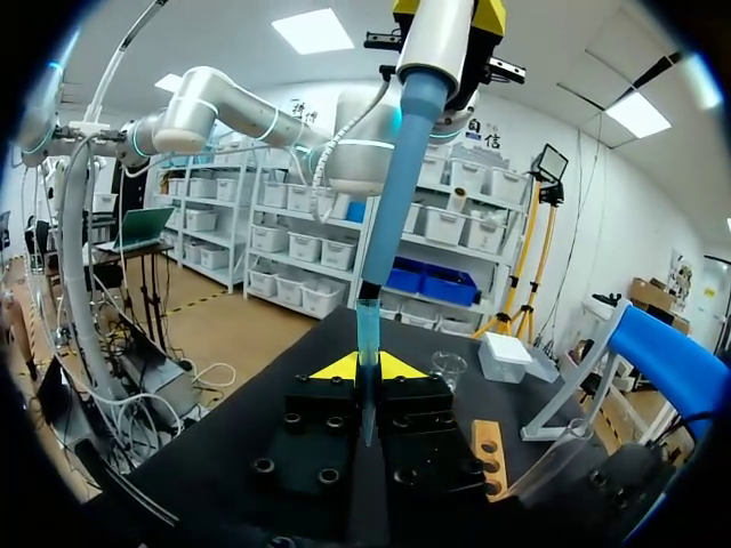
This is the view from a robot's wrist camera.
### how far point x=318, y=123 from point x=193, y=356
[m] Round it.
2.56 metres

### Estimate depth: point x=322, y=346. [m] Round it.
0.50 metres

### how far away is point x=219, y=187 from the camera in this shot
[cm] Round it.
215 centimetres

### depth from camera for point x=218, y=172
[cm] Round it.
270 centimetres

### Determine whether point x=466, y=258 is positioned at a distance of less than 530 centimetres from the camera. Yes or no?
yes

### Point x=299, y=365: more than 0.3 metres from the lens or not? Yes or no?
yes

